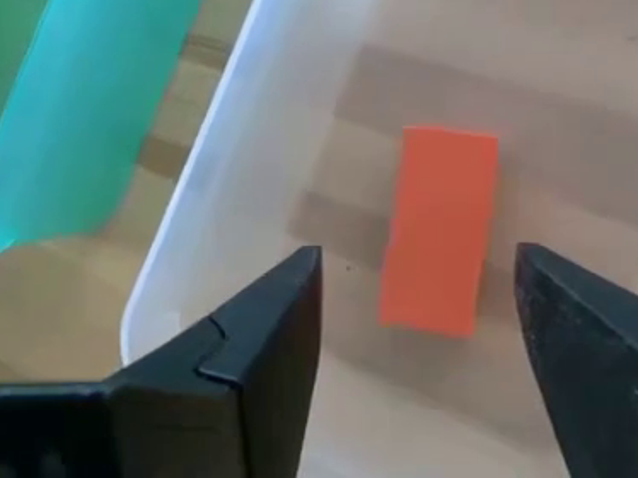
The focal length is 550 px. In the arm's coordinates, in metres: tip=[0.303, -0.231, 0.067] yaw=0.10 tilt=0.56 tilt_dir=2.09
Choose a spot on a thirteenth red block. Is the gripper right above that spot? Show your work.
Thirteenth red block: at (439, 226)
Going straight down, the gripper lands at: (456, 262)
Error right in the picture ~ -0.005 m
Error up in the picture ~ 0.012 m
Picture right, in the arm's axes = (cos(yaw), sin(yaw)) = (cos(0.10), sin(0.10)) = (0.995, 0.100)
Picture up, in the arm's axes = (-sin(yaw), cos(yaw)) = (-0.100, 0.995)
Move = error right * picture right + error up * picture up = -0.005 * (0.995, 0.100) + 0.012 * (-0.100, 0.995) = (-0.006, 0.011) m
Target = tip + move = (0.303, -0.231) + (-0.006, 0.011) = (0.297, -0.220) m
Length of the move = sqrt((-0.006)**2 + 0.011**2) = 0.013 m
Lined up (within 0.02 m)? 0.013 < 0.02, so yes
